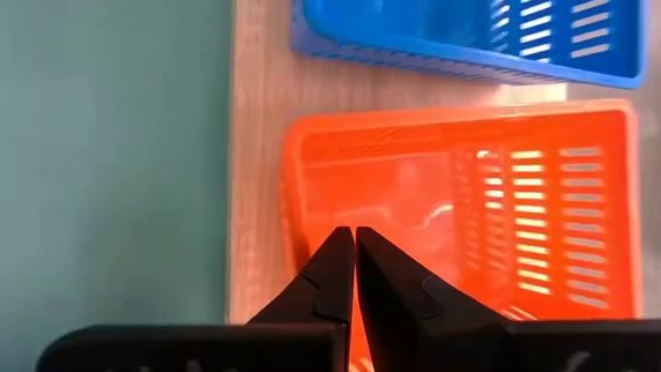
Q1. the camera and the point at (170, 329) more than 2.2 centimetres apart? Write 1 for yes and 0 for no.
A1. 1

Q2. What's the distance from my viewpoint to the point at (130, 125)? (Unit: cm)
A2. 16.5 centimetres or so.

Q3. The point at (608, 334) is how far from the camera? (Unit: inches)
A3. Its depth is about 1.4 inches.

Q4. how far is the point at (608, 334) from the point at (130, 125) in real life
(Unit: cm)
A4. About 17.7 centimetres.

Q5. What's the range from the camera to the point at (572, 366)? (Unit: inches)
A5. It's about 1.5 inches away.

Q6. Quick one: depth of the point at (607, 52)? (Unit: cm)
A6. Roughly 16.5 centimetres.

